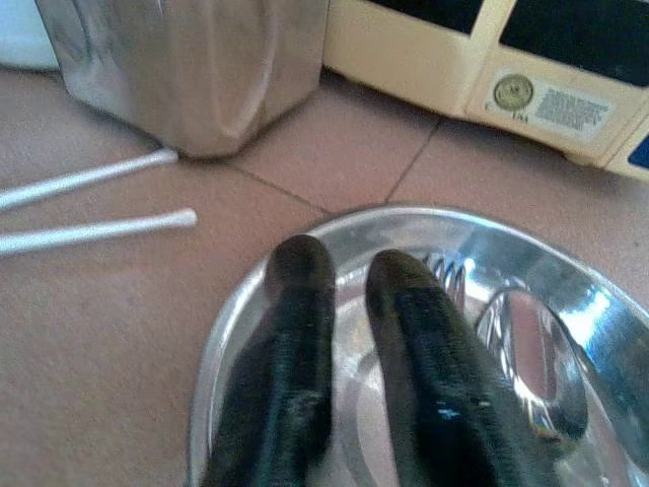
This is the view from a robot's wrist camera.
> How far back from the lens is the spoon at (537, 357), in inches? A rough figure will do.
Roughly 6 inches.
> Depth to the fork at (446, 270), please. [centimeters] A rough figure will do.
Depth: 18 centimeters.
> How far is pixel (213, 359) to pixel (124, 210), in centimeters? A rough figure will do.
My estimate is 9 centimeters.
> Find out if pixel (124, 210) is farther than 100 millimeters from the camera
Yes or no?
yes
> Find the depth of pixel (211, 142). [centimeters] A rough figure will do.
It's about 20 centimeters away.
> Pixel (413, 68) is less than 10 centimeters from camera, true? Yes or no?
no
